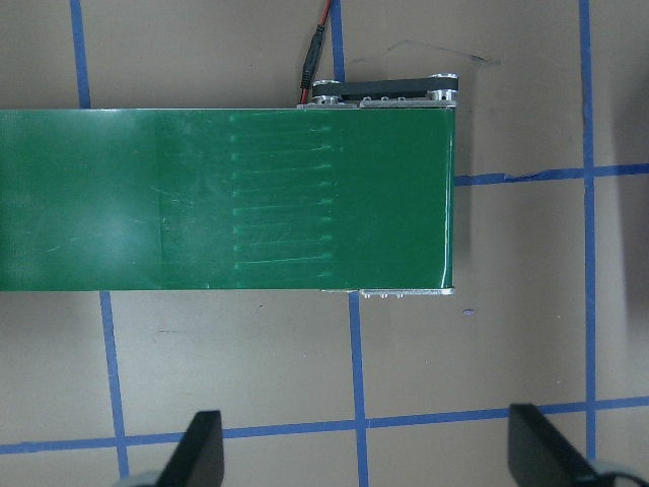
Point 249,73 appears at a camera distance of 44 centimetres.
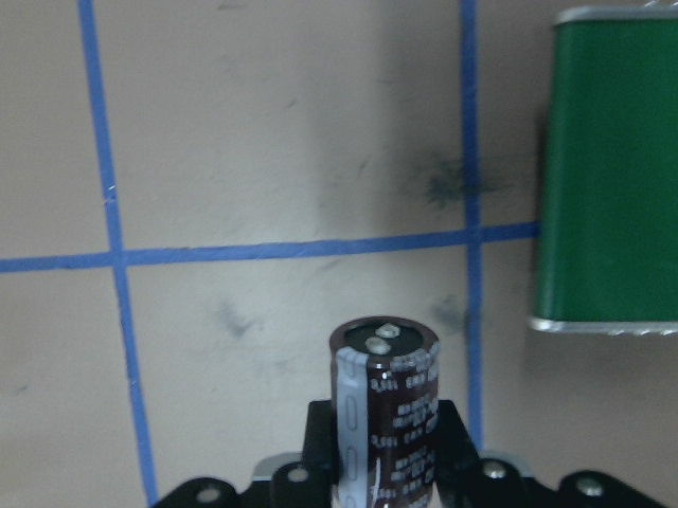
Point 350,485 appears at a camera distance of 14 centimetres.
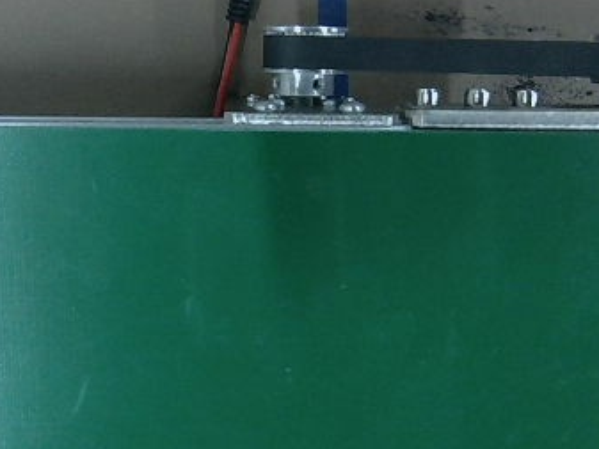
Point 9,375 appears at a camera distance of 23 centimetres.
